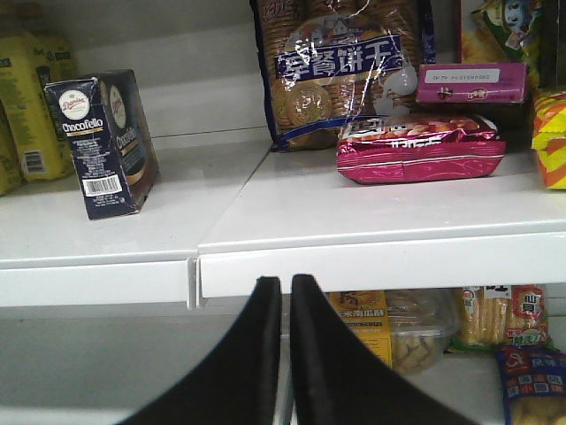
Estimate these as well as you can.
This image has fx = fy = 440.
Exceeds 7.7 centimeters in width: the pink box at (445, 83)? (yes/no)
no
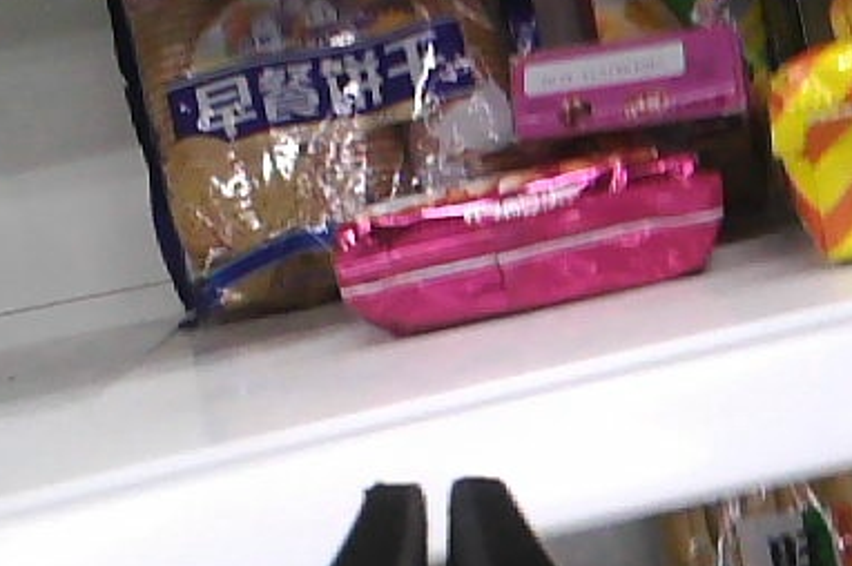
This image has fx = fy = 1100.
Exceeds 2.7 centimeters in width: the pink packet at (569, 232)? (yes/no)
yes
